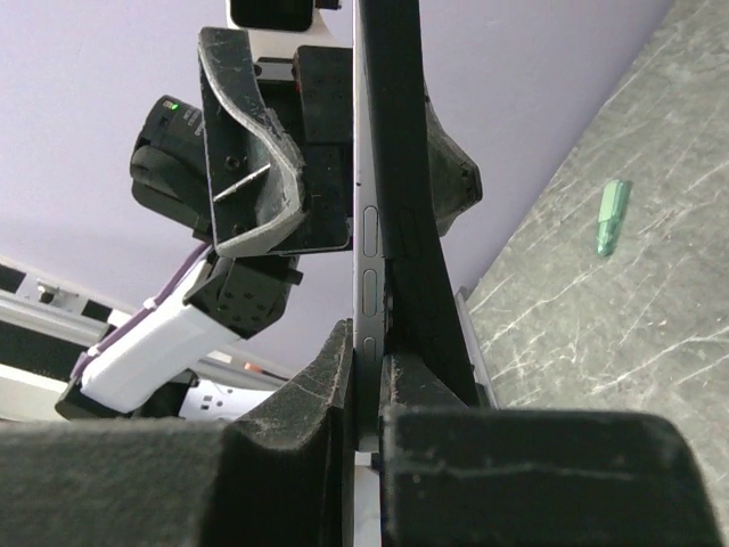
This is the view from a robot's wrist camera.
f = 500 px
Can you tell how far the spot at [30, 52] is from the camera (meters)?
Answer: about 0.636 m
Can you tell how far the spot at [116, 149] is from the camera (meters)?
Answer: about 0.697 m
Can you tell how far the spot at [482, 29] is from the camera (meters)?
Answer: about 0.586 m
Can you tell how far the spot at [532, 194] is from the camera (meters)?
Answer: about 0.695 m
Can you tell how far the spot at [570, 169] is from the camera (meters)?
Answer: about 0.624 m
Can you tell how far the spot at [715, 334] is from the camera (meters)?
Answer: about 0.353 m
What's the depth of the spot at [252, 303] in this frame (meters)?
Answer: about 0.357 m
